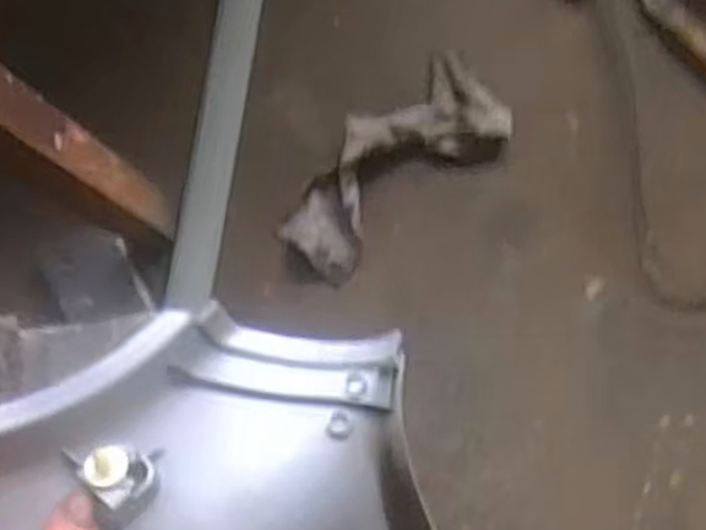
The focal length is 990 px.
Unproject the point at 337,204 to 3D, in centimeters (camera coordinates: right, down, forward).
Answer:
(-1.3, -5.2, 85.1)

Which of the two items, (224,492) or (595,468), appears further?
(595,468)

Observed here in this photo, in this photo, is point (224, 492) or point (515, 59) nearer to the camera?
point (224, 492)

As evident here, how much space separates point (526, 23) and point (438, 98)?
0.346ft

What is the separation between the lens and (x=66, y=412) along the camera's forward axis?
431mm

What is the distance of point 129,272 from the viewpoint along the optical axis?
843 mm

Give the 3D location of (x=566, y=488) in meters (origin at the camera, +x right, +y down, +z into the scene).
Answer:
(0.183, 0.191, 0.843)

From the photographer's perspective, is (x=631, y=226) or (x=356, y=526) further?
(x=631, y=226)

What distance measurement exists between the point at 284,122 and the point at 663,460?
441mm

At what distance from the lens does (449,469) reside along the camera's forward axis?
0.84 meters

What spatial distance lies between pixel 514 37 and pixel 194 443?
56.8 centimetres

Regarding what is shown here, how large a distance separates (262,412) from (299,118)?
0.48 m

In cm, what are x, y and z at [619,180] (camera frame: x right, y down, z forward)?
(23.2, -7.3, 85.8)

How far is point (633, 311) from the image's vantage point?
85.0cm

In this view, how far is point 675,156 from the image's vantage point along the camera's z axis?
85.6cm

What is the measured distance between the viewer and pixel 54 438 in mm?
430

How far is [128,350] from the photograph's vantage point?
440 mm

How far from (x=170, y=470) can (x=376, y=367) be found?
10.0 cm

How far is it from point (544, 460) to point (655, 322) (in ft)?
0.50

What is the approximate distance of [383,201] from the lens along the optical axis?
0.86m

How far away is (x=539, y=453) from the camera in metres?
0.84
